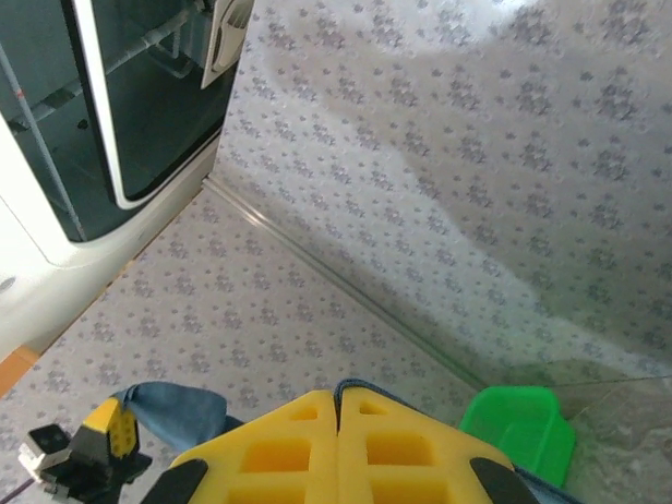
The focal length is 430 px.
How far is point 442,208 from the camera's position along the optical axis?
73.2 centimetres

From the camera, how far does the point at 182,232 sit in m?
0.985

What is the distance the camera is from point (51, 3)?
2.091 meters

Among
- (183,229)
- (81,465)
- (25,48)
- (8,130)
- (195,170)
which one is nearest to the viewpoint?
(81,465)

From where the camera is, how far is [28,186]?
230.3 cm

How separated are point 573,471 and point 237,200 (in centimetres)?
90.4

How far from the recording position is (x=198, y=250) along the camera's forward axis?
0.987 metres

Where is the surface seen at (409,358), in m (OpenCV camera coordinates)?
(0.188, 0.272, 1.092)

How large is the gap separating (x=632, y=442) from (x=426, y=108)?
0.672 metres

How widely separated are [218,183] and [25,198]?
77.82 inches

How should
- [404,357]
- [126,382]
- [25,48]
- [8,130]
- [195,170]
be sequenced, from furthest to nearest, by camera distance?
[195,170] → [25,48] → [8,130] → [404,357] → [126,382]

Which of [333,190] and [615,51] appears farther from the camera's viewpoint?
[333,190]

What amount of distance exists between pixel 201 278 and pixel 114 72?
284.4 cm

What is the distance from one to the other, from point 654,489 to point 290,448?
2.776 ft

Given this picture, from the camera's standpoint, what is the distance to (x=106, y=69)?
8.859 ft

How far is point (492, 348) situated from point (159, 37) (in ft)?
9.944

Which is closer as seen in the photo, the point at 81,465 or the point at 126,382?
the point at 81,465

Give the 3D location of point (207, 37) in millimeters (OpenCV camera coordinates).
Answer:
(-979, -1636, 3209)

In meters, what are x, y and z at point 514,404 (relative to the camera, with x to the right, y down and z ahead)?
(0.396, 0.339, 0.946)

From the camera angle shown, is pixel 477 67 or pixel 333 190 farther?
pixel 333 190

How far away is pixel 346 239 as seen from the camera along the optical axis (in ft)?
3.128

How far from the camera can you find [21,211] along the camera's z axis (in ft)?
7.848

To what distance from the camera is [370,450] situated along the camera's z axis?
0.071m
